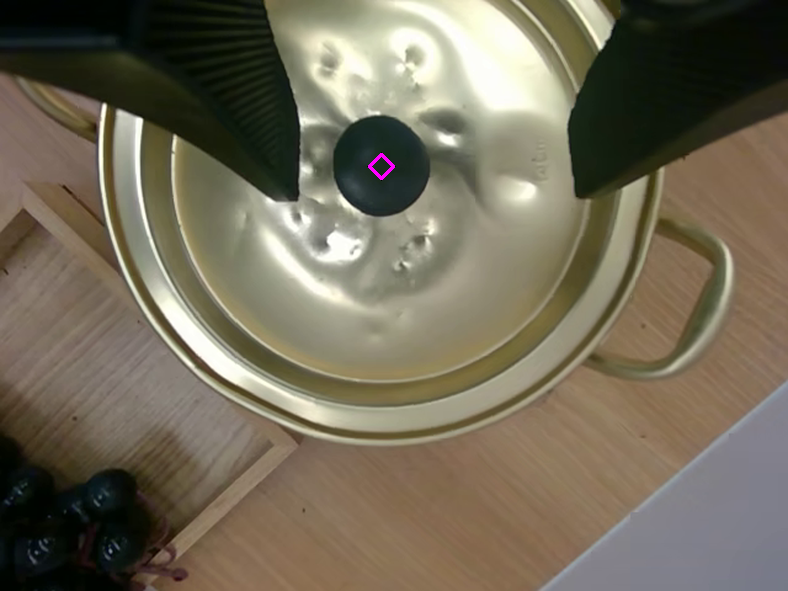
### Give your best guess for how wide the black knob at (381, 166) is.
2.5 cm

